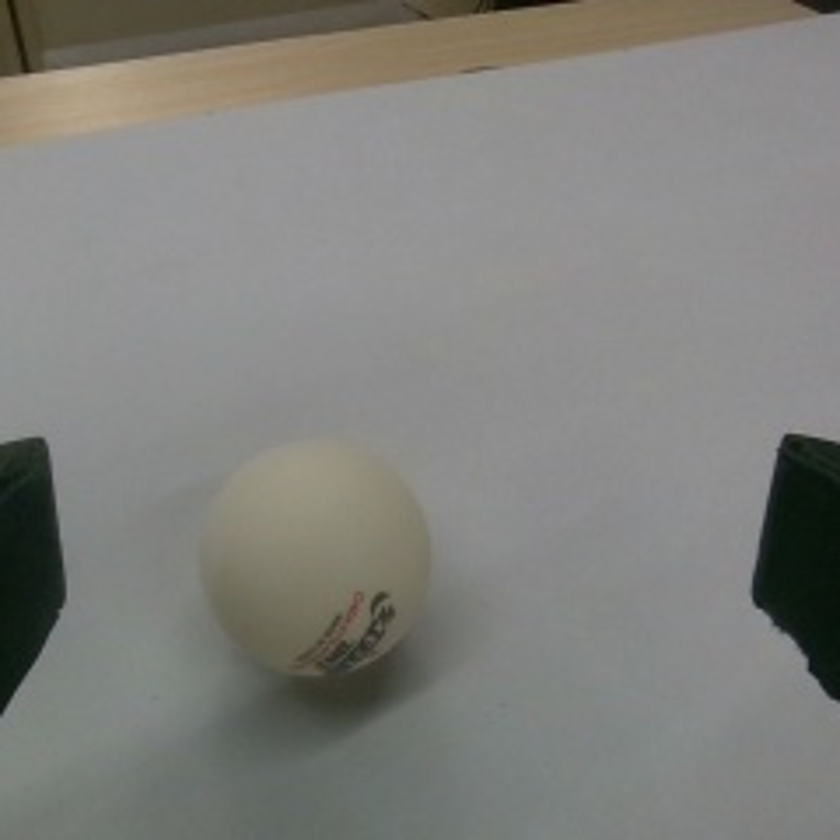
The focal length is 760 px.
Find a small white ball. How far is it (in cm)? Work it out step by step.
Pixel: (316, 558)
Edges: (316, 442), (316, 677)
Size in pixels = 677 - 442 = 235 px
Physical size ~ 3.7 cm
Depth = focal length * physical size / size in pixels = 760 * 3.7 / 235 = 12.0 cm
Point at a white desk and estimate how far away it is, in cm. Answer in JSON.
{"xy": [565, 246], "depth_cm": 23.4}
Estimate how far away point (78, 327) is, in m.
0.20
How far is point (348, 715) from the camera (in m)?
0.14
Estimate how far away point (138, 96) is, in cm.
32.3
